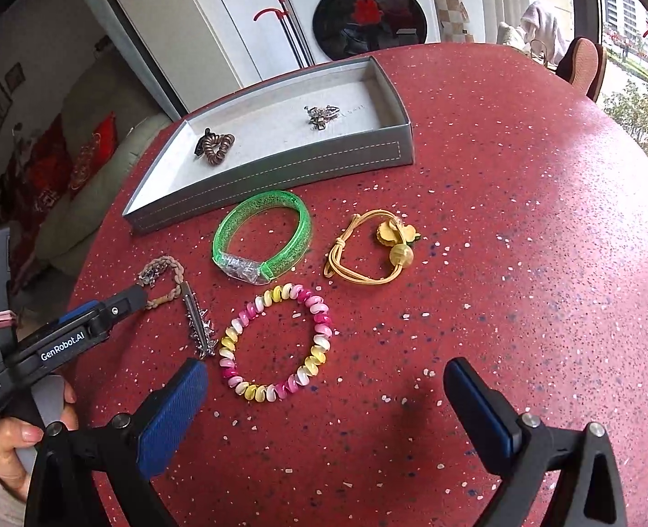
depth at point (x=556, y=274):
12.2 cm
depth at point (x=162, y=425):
6.6 cm
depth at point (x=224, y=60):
78.2 cm
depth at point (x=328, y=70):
30.7 cm
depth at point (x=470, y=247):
15.1 cm
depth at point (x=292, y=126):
28.2 cm
